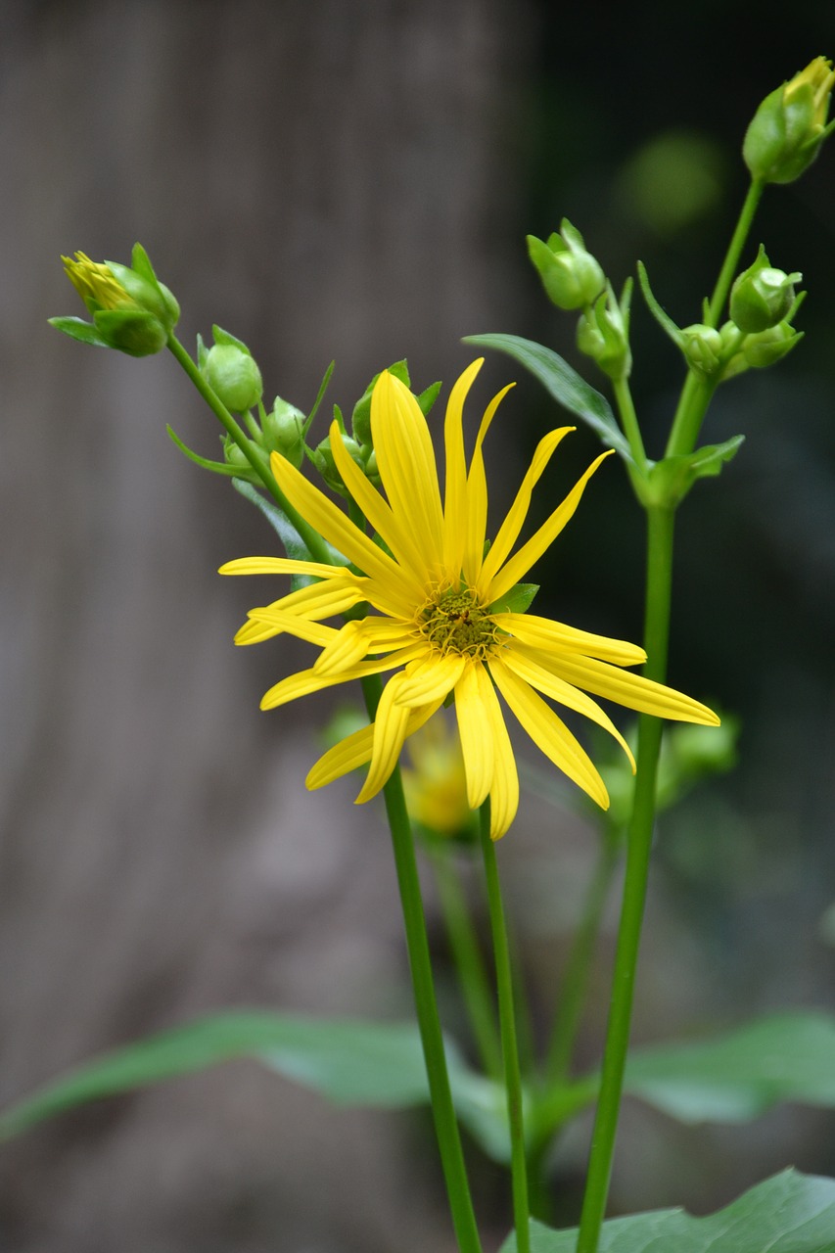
Operator: Give the true size of the drooping petal at (456, 473) along its longest axis. Answer in cm. Leave out the unit.
Robot: 3.1
Operator: Would the yellow flower at (446, 609) make it through a 9.3 centimetres-wide passage? Return a boolean.
Robot: True
Operator: what depth is the yellow flower at (446, 609) at
Answer in cm. Leave out the unit.
Robot: 24.4
